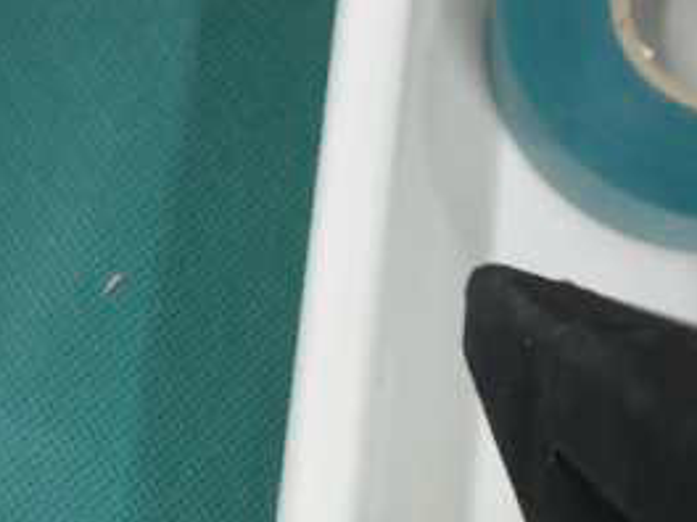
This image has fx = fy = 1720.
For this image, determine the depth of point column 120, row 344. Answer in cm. Roughly 25.5 cm.
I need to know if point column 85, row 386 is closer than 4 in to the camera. No
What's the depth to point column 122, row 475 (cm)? Close to 25.1 cm.
